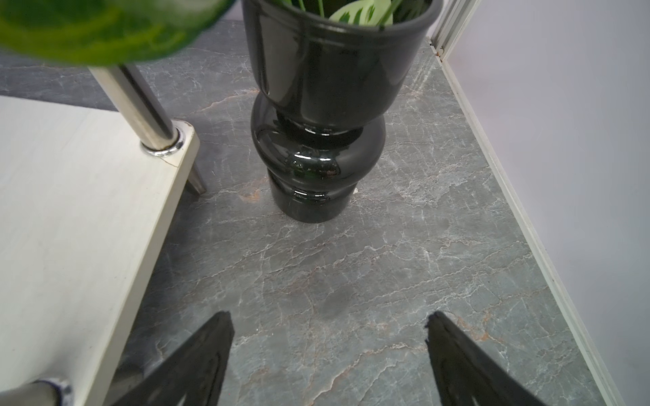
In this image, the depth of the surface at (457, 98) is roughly 36.7 cm.
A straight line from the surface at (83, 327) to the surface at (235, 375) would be 10.2 cm long.
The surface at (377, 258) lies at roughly 23.3 cm from the camera.
